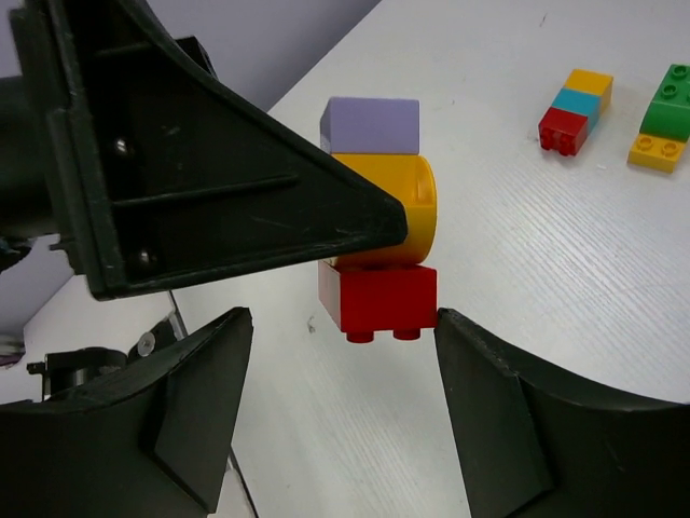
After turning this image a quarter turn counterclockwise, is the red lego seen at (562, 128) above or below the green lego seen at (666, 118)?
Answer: Below
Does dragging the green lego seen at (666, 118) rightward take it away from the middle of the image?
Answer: Yes
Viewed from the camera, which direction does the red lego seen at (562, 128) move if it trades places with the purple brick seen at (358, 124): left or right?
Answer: Left
